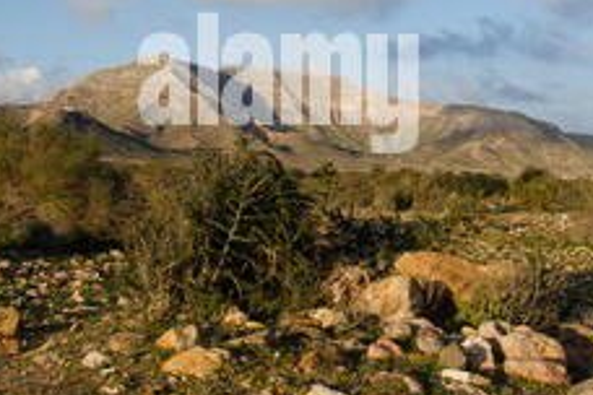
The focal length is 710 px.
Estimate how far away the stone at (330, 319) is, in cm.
632.4
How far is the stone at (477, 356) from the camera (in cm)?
514.8
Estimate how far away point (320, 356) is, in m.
5.004
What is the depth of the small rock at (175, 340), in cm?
533.6
